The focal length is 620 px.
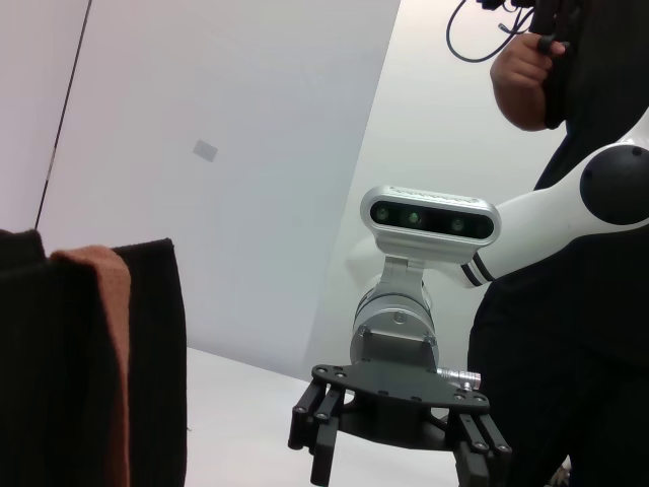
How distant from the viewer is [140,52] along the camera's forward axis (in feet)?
3.136

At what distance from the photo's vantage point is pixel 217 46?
965 mm

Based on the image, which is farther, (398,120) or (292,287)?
(398,120)

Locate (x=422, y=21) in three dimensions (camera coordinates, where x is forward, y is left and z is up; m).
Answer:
(1.883, -0.316, 0.680)

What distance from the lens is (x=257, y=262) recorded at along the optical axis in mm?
1020

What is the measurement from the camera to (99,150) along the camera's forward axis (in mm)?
975

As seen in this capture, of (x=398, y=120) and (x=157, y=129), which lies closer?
(x=157, y=129)

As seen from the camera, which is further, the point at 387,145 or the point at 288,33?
the point at 387,145

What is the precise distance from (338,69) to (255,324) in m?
0.436

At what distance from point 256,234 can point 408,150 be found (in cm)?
102.8

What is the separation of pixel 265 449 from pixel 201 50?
612mm

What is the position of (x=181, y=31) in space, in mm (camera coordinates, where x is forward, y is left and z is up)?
(956, 210, 329)

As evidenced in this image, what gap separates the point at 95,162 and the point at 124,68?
0.153m

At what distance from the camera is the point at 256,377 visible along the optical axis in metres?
0.915

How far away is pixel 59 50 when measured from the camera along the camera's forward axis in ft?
2.950

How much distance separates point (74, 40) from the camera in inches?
36.61

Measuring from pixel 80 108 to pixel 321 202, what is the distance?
1.318ft

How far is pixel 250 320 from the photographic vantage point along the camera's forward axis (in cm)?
102.7

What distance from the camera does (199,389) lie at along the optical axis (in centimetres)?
80.9

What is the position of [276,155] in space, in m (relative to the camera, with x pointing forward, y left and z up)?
(1.000, 0.067, 0.147)

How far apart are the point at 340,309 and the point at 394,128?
0.587 metres
